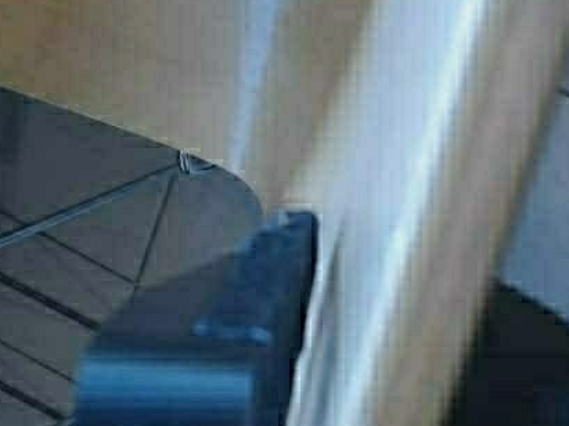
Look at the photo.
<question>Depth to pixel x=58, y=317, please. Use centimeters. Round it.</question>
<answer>130 centimeters</answer>
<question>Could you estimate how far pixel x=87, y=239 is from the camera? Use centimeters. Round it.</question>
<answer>119 centimeters</answer>
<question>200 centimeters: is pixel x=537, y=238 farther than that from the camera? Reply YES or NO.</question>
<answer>NO</answer>
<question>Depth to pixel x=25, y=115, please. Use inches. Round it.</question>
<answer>43 inches</answer>
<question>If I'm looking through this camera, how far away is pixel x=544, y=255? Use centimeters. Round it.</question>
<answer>97 centimeters</answer>
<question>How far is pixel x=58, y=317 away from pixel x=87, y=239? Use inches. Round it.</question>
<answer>7 inches</answer>
